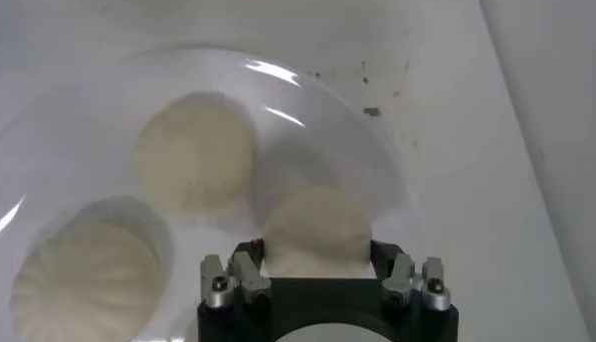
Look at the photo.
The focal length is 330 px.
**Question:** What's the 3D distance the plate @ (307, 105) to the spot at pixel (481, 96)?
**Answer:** Roughly 6.9 in.

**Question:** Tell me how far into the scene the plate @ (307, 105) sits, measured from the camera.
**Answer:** Roughly 10.5 in.

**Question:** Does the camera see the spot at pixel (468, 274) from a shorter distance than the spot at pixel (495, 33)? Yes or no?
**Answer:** Yes.

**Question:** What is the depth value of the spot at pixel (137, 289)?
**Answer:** Roughly 7.7 in.

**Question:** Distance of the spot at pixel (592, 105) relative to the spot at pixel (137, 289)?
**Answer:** Roughly 14.6 in.

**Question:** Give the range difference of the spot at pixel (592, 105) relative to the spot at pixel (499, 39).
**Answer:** Roughly -2.3 in.

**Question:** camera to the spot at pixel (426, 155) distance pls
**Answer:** Roughly 11.3 in.

